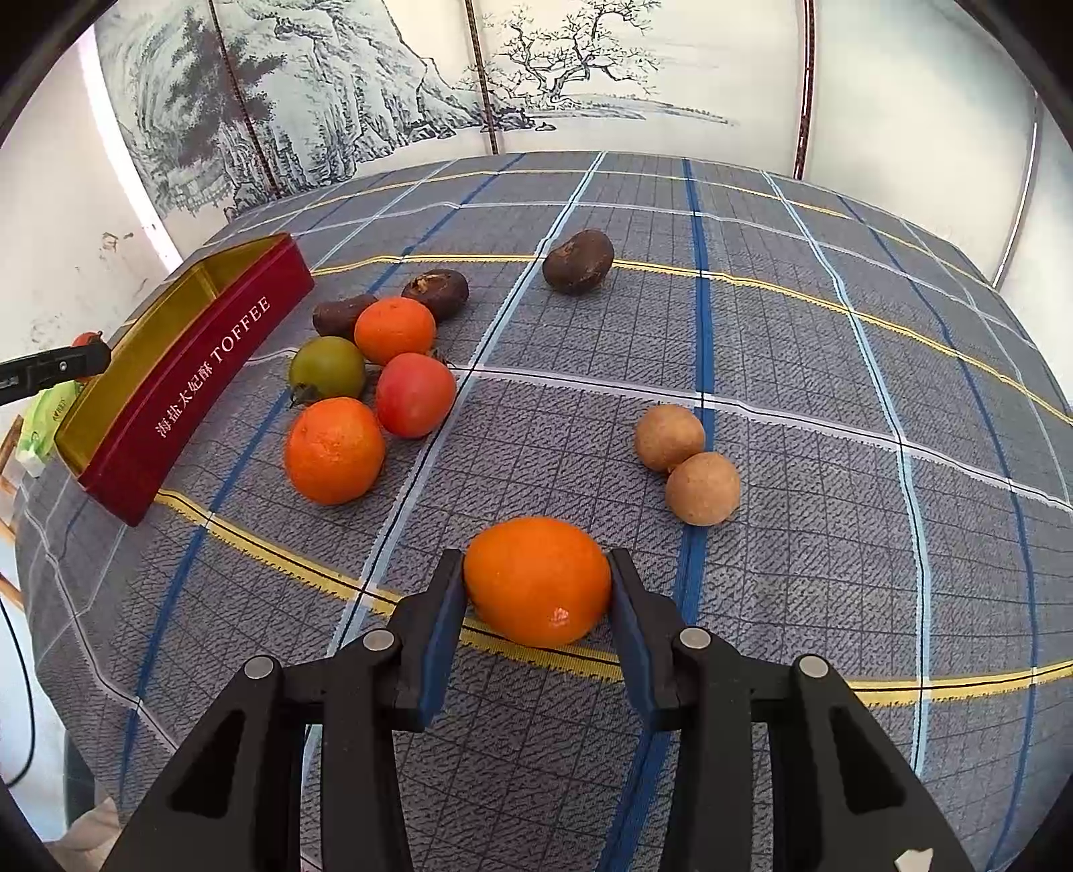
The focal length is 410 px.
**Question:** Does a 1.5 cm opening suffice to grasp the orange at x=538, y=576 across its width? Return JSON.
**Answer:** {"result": false}

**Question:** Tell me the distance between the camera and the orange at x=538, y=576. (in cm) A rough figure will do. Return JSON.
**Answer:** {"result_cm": 10}

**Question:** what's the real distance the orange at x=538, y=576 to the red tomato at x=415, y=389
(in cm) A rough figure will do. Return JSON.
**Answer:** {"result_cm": 9}

